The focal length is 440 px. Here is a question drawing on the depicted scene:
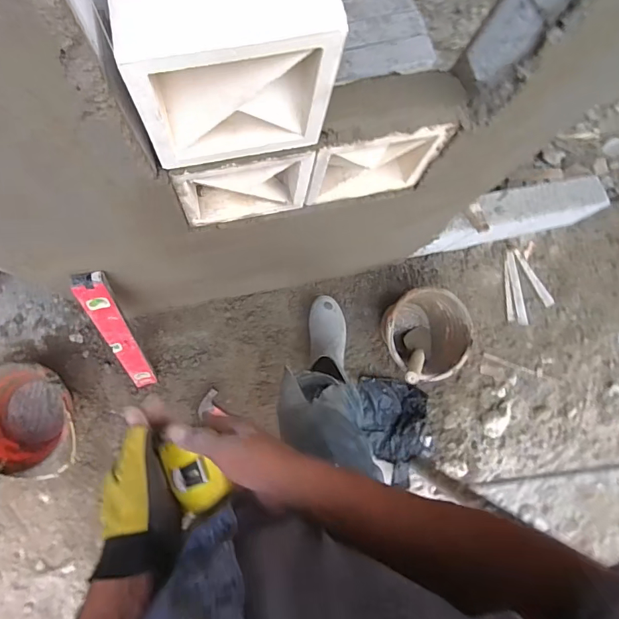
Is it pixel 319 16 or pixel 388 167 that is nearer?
pixel 319 16

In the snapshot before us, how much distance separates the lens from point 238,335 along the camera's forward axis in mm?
1393

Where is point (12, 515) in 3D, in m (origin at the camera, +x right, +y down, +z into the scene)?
(-0.832, 0.560, 1.249)

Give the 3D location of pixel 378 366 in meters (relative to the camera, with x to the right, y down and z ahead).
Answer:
(0.202, 0.157, 1.439)

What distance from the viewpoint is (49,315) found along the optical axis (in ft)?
4.279

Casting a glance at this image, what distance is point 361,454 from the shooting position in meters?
0.686

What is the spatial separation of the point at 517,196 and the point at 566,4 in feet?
3.258

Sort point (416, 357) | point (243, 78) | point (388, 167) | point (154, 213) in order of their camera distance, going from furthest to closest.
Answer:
point (416, 357)
point (388, 167)
point (154, 213)
point (243, 78)

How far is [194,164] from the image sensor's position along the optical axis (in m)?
0.528

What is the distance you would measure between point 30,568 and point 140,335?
2.248ft

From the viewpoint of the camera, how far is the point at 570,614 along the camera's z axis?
0.331 meters

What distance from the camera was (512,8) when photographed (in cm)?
47.3

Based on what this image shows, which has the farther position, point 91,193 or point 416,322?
point 416,322

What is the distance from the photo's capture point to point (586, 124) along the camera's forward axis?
1.621m

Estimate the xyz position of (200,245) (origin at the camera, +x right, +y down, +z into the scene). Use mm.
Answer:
(-322, -194, 1245)

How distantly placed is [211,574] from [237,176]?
453mm

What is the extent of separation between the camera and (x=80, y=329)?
1306mm

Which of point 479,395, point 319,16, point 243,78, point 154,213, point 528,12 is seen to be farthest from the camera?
point 479,395

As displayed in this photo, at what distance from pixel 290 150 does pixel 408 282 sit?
0.976 m

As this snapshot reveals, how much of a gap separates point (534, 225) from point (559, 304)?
326 mm

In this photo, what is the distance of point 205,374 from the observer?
52.90 inches

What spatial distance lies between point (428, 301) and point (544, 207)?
434mm

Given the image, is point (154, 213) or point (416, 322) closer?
point (154, 213)
